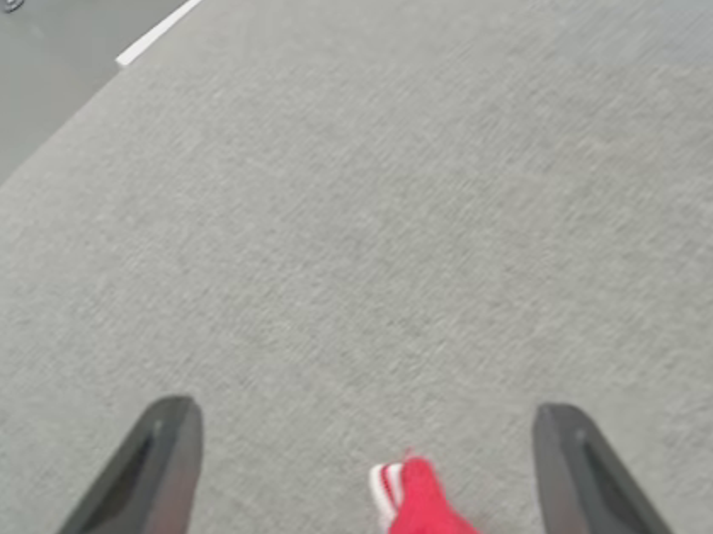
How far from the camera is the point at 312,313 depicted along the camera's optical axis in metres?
0.321

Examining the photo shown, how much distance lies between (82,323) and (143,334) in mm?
42

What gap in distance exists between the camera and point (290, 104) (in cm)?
42.5

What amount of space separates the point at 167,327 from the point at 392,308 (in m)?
0.105

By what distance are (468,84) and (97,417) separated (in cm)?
21.3

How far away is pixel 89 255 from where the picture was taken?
414mm

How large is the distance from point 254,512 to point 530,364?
10.4 centimetres

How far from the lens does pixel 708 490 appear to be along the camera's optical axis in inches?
8.66

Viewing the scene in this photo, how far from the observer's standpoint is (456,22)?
41.7 centimetres

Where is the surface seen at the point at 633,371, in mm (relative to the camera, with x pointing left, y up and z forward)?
(-83, -32, 251)

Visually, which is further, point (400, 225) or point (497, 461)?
point (400, 225)

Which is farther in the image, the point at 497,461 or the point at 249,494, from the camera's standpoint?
the point at 249,494

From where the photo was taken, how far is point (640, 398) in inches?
9.64

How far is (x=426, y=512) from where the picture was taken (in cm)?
20.4

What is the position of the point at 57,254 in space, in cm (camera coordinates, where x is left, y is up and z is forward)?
(15.5, 0.6, 42.9)

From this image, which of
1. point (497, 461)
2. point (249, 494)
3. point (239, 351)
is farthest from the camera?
point (239, 351)

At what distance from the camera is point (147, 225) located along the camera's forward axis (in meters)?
0.407

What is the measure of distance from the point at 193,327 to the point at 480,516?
0.156m

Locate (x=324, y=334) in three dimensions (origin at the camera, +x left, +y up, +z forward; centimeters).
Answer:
(1.2, -2.6, 31.2)

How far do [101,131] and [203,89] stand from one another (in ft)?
0.244

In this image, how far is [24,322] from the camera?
403mm

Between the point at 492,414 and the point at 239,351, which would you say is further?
the point at 239,351

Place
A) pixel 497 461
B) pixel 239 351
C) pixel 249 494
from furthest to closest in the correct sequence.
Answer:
1. pixel 239 351
2. pixel 249 494
3. pixel 497 461
